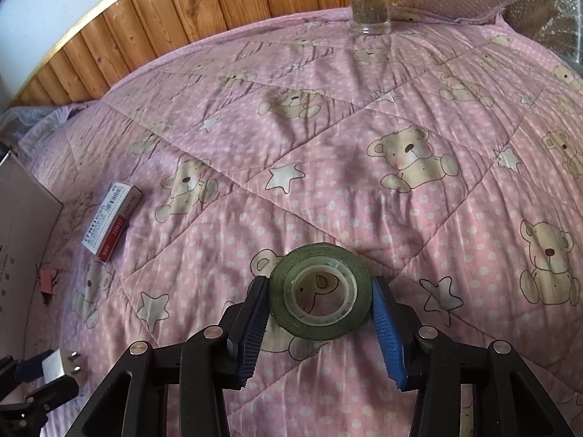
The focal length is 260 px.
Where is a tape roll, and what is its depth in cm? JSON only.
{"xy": [333, 260], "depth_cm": 12.2}
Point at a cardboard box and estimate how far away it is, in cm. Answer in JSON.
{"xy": [122, 199], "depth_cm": 17.5}
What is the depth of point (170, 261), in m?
0.153
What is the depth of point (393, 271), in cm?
12.8
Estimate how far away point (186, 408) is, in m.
0.043
